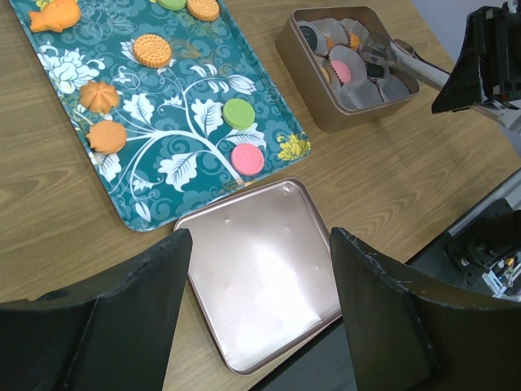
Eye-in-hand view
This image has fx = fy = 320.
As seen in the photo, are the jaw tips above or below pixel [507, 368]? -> above
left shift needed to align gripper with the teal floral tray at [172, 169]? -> yep
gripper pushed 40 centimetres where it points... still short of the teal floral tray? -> nope
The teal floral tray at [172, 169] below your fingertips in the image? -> nope
